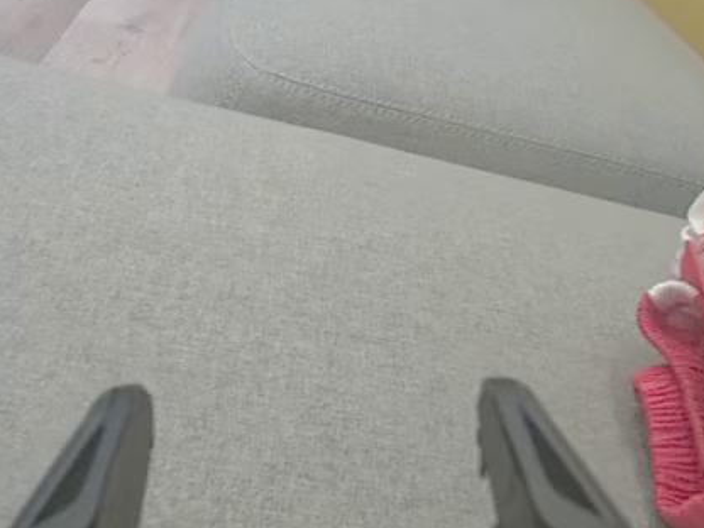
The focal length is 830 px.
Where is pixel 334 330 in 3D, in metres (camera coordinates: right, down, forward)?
(-0.006, 0.023, 0.288)

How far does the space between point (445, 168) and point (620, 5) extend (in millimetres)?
640

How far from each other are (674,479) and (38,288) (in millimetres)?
209

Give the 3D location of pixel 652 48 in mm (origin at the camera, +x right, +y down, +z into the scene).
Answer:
(302, -217, 870)

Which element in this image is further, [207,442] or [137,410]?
[207,442]

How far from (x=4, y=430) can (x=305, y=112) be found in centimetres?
43.4

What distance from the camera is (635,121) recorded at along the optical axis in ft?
2.266

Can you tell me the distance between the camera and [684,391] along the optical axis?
0.857ft

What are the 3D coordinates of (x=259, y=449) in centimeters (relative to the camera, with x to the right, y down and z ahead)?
(-2.7, 5.3, 23.4)

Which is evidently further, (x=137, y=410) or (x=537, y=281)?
(x=537, y=281)

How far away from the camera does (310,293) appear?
0.302 m

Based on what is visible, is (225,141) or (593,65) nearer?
(225,141)

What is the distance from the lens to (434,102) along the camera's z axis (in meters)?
0.640

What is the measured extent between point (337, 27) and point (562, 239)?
0.342 metres

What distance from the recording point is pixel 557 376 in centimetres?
29.8

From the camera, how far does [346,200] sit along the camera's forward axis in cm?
37.9

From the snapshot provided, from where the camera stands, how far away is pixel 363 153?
449 mm

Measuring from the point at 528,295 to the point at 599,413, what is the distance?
0.070 metres

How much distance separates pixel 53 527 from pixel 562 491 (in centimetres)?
5.1

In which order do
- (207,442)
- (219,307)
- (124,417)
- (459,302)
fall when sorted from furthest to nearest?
(459,302) → (219,307) → (207,442) → (124,417)

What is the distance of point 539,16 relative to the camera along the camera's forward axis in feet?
2.650

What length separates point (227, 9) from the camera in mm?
712

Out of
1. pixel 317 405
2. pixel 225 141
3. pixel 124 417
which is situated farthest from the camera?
pixel 225 141
